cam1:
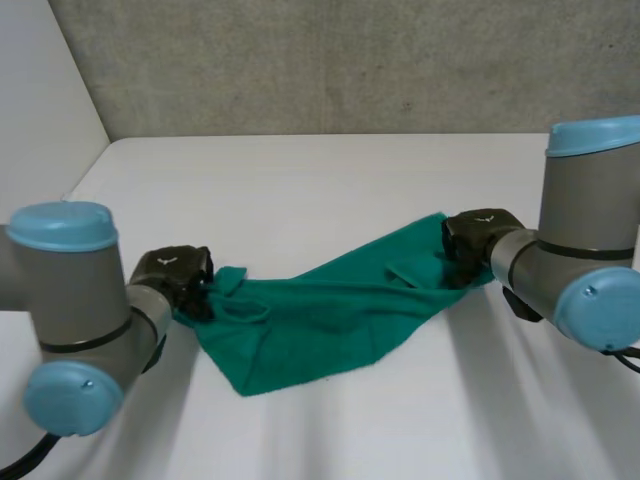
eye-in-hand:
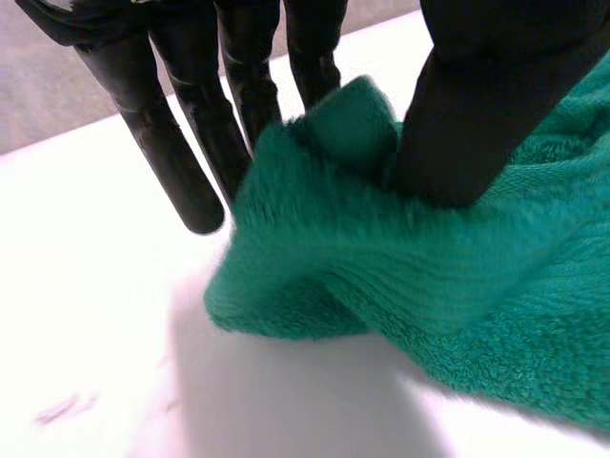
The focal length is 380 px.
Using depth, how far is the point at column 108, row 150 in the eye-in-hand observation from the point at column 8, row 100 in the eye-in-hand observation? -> Approx. 0.267 m
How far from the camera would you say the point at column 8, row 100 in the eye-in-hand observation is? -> Approx. 0.563 m
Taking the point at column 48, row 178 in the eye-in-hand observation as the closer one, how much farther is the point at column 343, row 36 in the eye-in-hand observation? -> Approx. 0.236 m
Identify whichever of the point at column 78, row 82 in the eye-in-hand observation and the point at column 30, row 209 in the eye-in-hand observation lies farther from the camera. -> The point at column 78, row 82 in the eye-in-hand observation
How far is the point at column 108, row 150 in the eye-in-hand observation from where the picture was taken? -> Approx. 0.444 m
